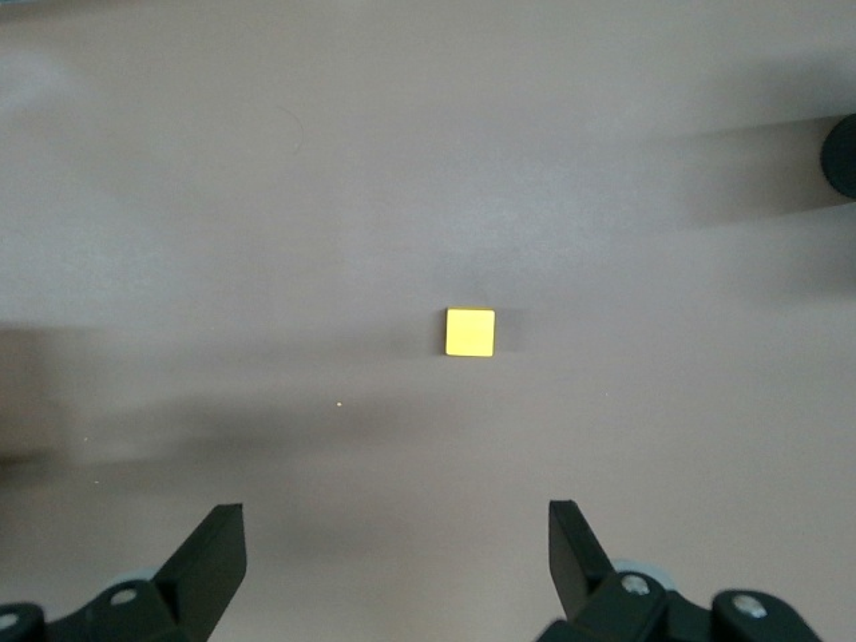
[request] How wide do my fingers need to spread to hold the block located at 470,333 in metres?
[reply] Approx. 0.055 m.
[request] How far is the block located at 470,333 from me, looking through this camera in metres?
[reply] Approx. 0.546 m.
